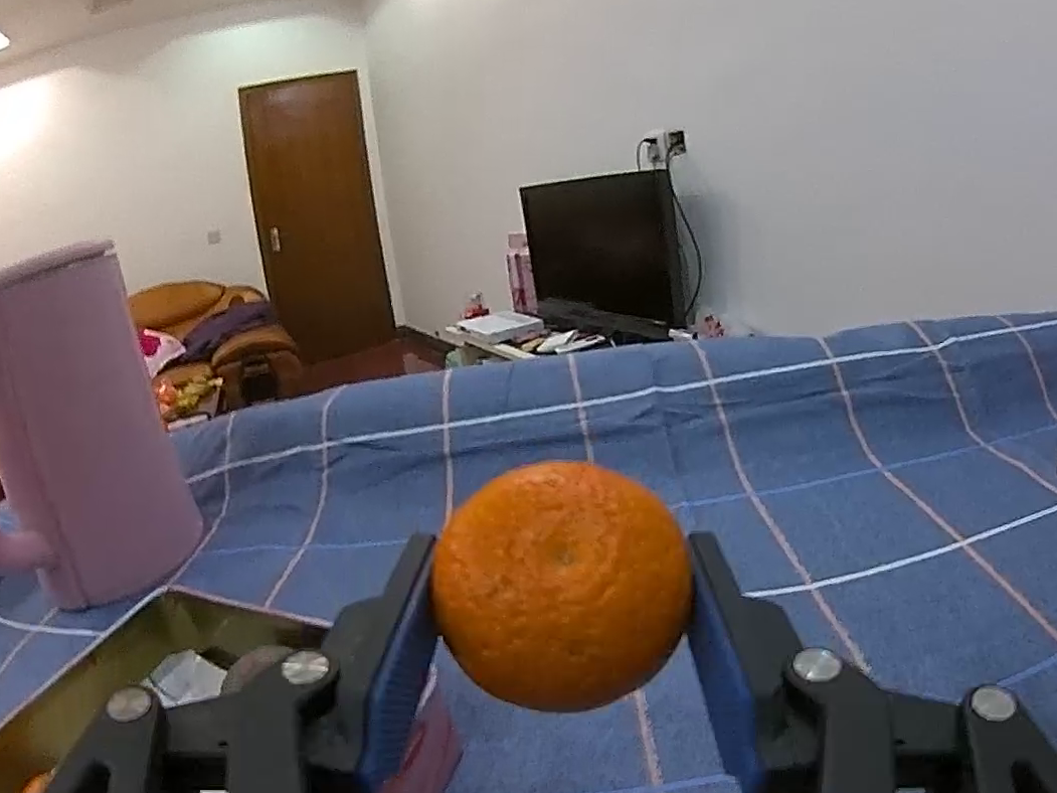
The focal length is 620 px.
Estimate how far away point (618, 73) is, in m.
1.760
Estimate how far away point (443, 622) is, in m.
0.098
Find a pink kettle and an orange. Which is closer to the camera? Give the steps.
Pink kettle: at (83, 452), depth ≈ 28.4 cm
Orange: at (564, 570), depth ≈ 9.3 cm
Compare the depths: 9.3 < 28.4
Answer: orange
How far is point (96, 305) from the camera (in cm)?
29.1
